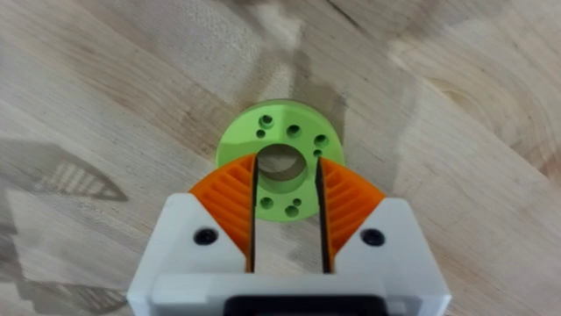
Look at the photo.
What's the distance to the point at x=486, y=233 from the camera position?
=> 26.0 centimetres
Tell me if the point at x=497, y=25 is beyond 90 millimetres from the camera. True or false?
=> true
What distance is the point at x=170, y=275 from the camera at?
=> 10.1 centimetres
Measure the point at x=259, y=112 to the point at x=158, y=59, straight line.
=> 7.8 centimetres
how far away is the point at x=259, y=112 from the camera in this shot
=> 20.6 centimetres
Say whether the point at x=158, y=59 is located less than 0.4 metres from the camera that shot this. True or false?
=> true
